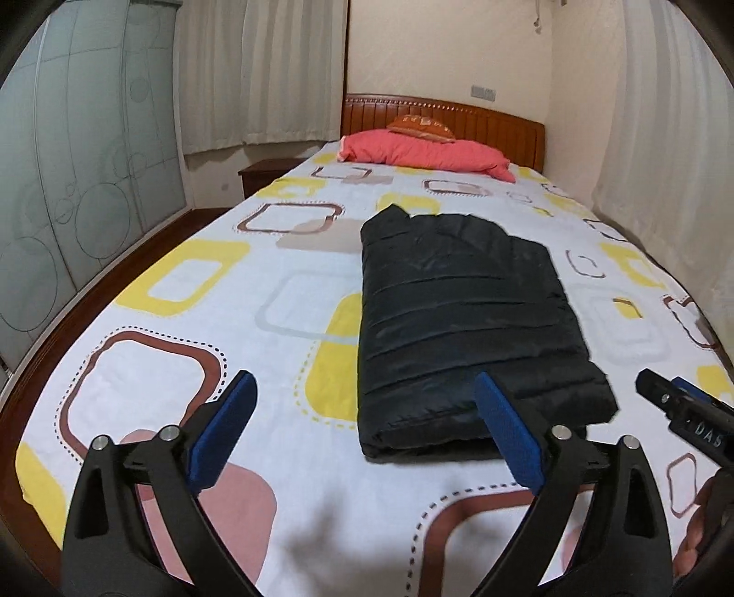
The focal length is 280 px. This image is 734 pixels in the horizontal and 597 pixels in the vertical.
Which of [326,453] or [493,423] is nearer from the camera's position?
[493,423]

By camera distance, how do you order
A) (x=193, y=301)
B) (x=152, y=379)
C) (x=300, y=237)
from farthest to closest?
(x=300, y=237), (x=193, y=301), (x=152, y=379)

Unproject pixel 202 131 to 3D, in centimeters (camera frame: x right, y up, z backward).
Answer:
(-117.0, 120.5, -148.5)

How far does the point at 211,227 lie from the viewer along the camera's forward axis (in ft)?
1.778

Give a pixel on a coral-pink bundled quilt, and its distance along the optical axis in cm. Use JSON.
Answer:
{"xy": [427, 154], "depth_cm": 116.5}

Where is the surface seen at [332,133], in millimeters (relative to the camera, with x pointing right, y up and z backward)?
(-210, 1003, -1474)

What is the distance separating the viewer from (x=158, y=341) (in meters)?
0.270

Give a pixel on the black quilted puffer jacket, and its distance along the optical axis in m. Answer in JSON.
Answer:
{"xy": [464, 322], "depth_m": 0.243}

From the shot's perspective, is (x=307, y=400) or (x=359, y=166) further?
(x=359, y=166)

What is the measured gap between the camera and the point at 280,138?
5.030 feet

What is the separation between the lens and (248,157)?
5.593ft

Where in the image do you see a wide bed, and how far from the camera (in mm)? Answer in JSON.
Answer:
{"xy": [193, 322], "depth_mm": 303}

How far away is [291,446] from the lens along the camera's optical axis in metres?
0.204

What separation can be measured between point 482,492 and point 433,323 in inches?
6.10

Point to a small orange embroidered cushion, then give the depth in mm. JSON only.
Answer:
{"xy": [420, 124], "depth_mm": 1206}

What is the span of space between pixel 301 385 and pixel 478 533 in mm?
204

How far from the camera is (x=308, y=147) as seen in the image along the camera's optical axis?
1634 millimetres

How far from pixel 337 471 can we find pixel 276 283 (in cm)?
26.4

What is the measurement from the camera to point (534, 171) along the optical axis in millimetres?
1347

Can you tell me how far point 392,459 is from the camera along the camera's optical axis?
20.2 cm

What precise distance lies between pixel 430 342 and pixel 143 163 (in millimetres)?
2209

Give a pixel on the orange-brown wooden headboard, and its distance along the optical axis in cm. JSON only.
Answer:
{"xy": [486, 124], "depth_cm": 140.1}
